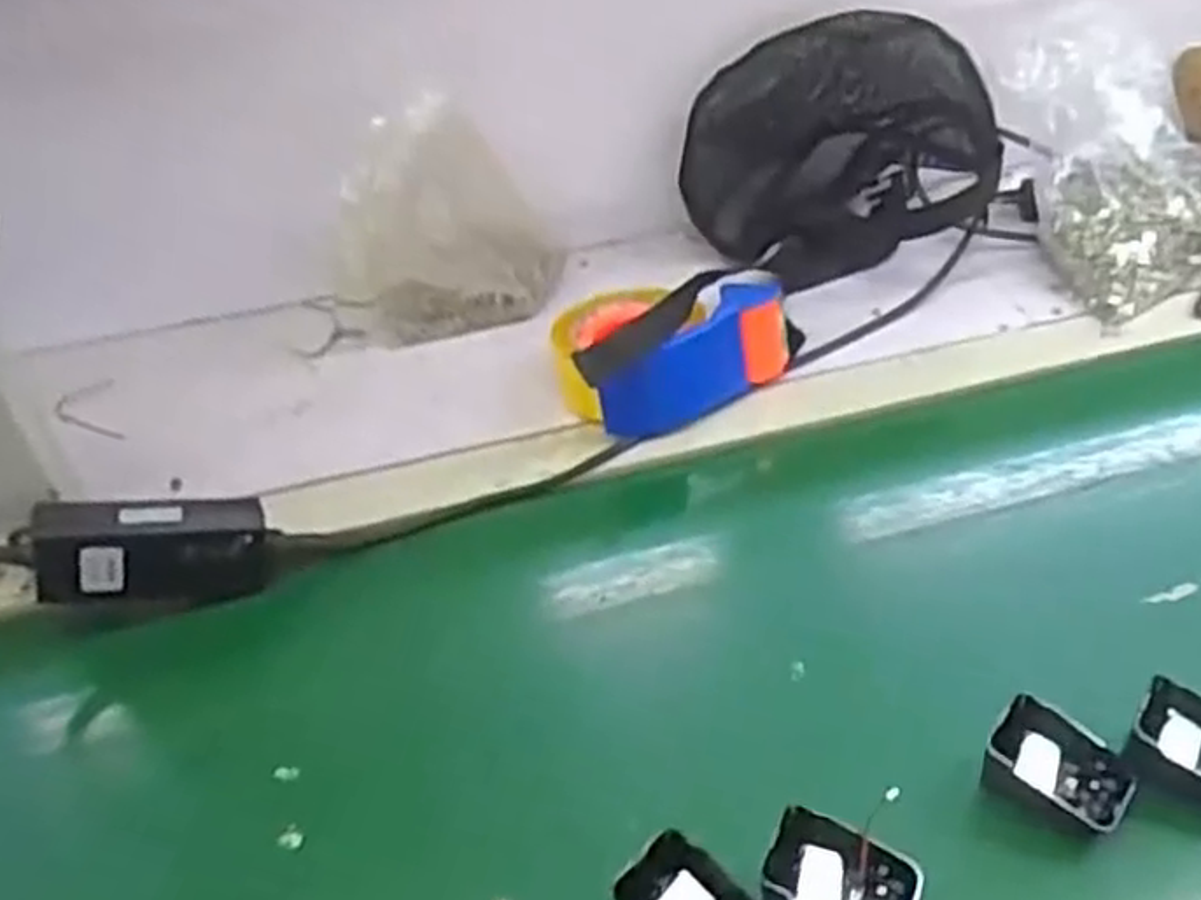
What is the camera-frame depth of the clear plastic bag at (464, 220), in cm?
82.1
